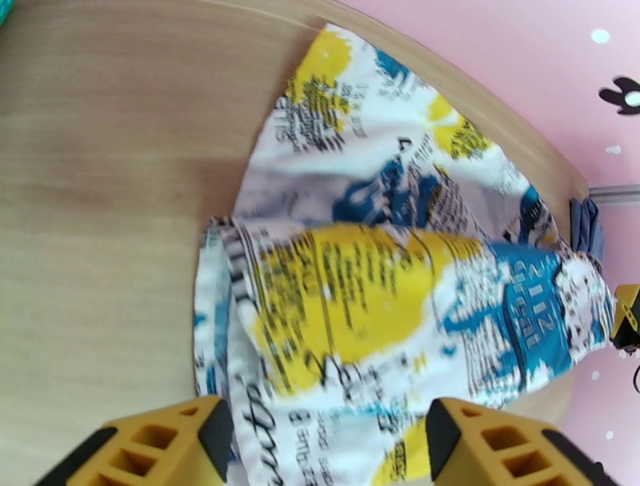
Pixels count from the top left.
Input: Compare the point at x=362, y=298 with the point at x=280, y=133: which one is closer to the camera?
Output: the point at x=362, y=298
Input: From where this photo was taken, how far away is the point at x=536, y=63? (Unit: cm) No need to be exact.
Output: 25 centimetres
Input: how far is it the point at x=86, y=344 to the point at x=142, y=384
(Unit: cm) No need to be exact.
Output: 4 centimetres
